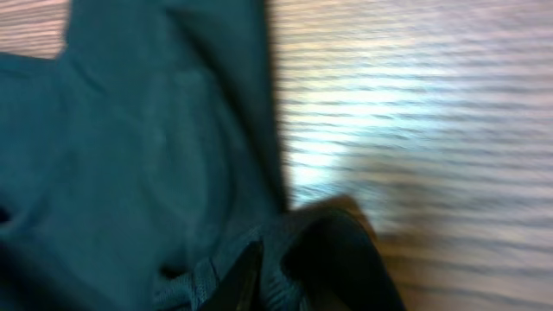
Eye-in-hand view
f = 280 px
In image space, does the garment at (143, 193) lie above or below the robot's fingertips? Above.
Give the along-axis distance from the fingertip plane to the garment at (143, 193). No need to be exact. Roughly 2 inches.
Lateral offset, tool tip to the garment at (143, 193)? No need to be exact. Left: 3 inches.
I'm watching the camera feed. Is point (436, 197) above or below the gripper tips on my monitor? Above.
